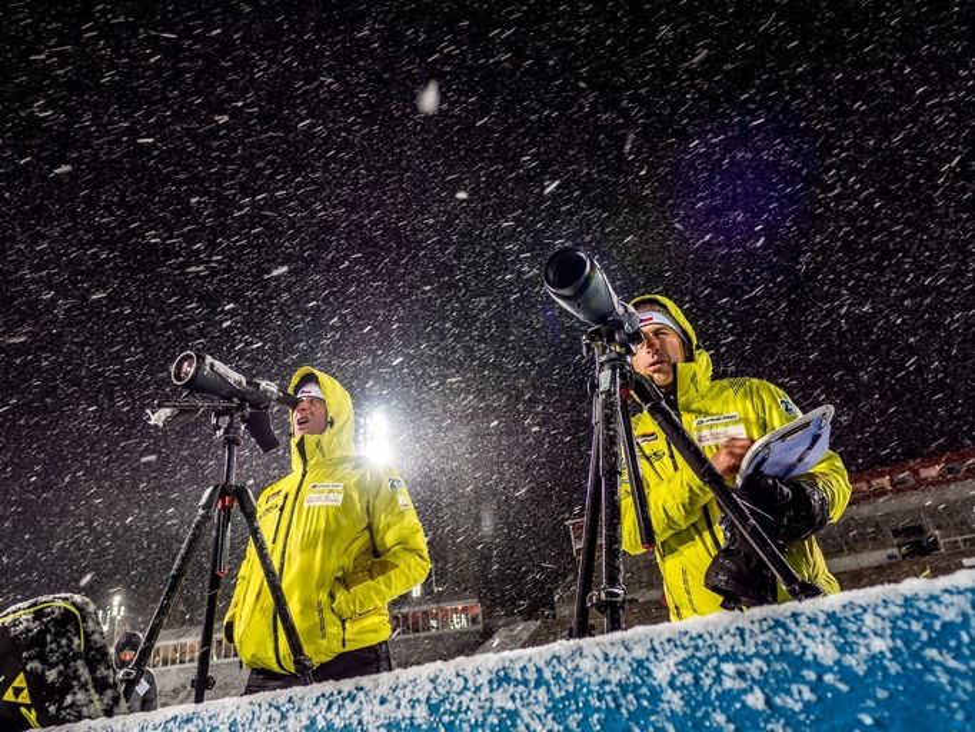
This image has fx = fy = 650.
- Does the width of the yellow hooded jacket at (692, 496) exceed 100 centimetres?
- No
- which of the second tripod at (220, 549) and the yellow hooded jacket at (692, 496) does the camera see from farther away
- The second tripod
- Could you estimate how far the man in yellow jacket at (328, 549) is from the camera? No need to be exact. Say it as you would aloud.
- Two hundred thirty-nine centimetres
